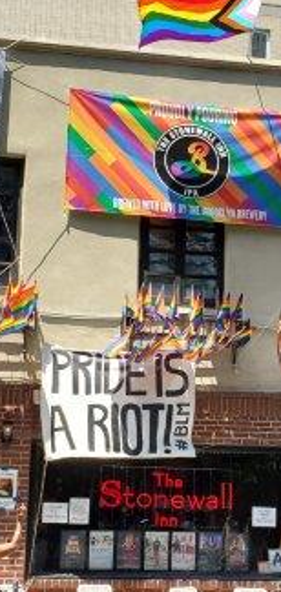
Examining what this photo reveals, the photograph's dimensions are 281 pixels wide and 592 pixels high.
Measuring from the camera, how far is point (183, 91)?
12.0 meters

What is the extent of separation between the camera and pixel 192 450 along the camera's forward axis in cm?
1060

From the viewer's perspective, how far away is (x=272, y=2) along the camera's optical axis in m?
31.0

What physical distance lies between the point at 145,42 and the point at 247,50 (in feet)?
59.8

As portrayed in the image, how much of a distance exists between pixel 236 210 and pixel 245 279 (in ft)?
2.93

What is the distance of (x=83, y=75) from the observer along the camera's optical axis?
11821 mm

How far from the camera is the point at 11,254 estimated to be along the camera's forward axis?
1124 centimetres

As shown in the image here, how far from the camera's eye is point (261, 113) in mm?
11919

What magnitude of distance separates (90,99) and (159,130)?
0.96 meters

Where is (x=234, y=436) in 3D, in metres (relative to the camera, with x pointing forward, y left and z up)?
(10.92, -1.17, -1.74)

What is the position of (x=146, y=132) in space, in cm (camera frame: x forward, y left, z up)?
(1162, -8, 208)

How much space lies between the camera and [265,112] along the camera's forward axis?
1199 centimetres

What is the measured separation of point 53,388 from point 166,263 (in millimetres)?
2314

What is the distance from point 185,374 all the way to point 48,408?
172cm

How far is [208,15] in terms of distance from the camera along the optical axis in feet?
38.3

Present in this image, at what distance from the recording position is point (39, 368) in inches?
421

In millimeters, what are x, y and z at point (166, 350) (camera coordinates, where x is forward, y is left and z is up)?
(10710, -319, -662)

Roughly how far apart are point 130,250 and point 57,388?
6.74 ft
